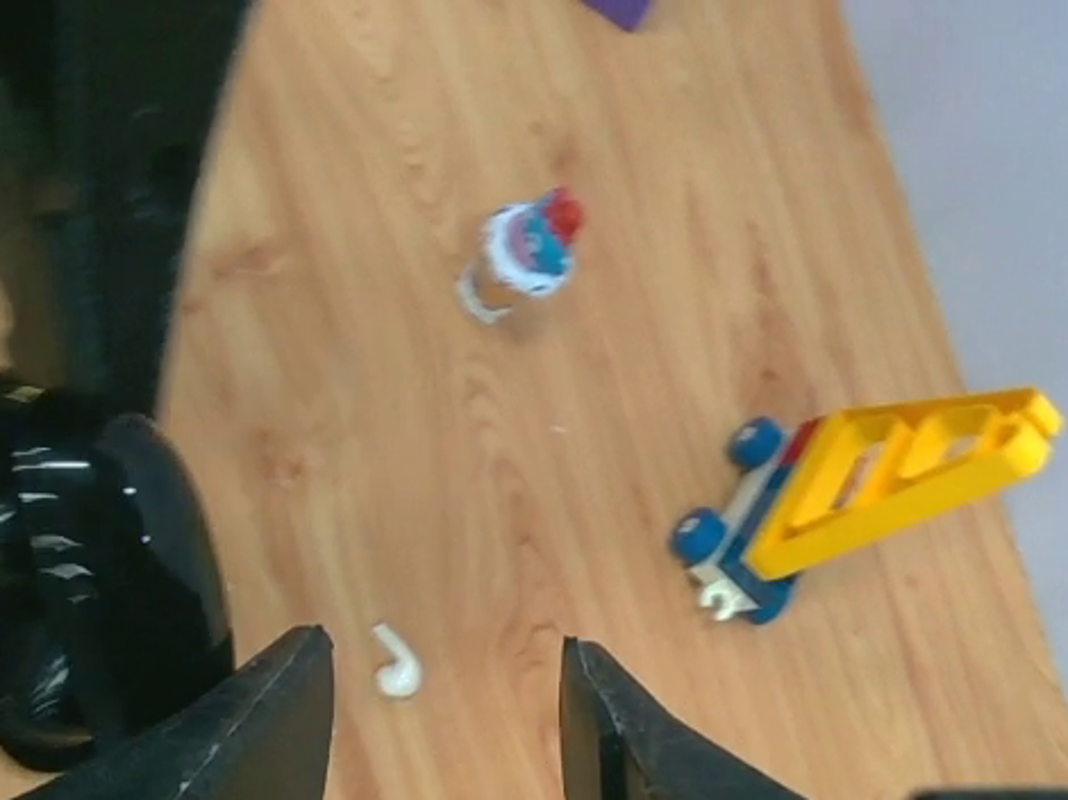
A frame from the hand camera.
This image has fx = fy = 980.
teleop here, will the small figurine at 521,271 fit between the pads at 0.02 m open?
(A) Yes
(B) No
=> (B) No
